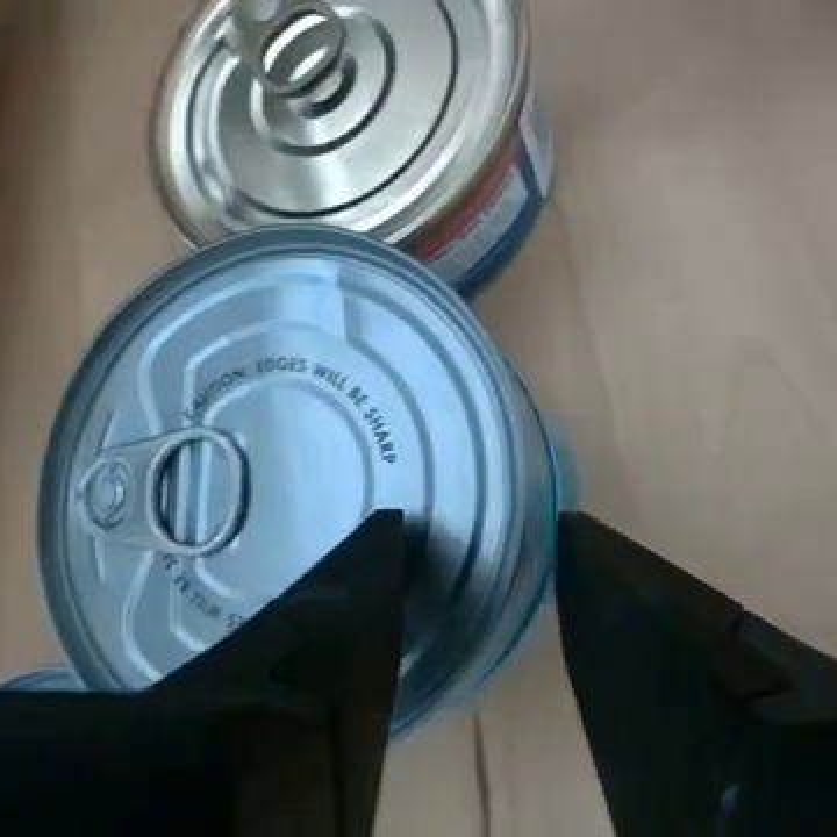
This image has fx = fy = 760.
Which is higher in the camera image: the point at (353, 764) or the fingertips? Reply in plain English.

In the camera image, the fingertips appear higher than the point at (353, 764).

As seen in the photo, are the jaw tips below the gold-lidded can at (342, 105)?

Yes.

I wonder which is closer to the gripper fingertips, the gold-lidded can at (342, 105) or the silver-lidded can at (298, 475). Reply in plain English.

Nearer: the silver-lidded can

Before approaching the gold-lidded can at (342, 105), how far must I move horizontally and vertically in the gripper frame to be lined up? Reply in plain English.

It's 2.0 cm left and 6.3 cm up in the gripper's frame.

